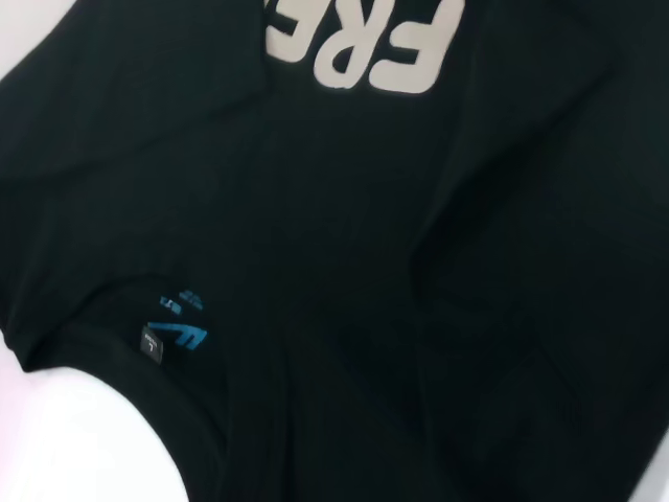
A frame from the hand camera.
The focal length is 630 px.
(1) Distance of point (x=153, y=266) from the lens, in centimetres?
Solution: 33.6 centimetres
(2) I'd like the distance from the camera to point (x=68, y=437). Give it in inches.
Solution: 13.1 inches
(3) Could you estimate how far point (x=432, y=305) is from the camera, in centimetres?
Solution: 25.3 centimetres
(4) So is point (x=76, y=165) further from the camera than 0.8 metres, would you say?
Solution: No
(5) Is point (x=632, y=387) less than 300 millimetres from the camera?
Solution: Yes
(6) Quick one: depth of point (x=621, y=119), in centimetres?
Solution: 23.5 centimetres
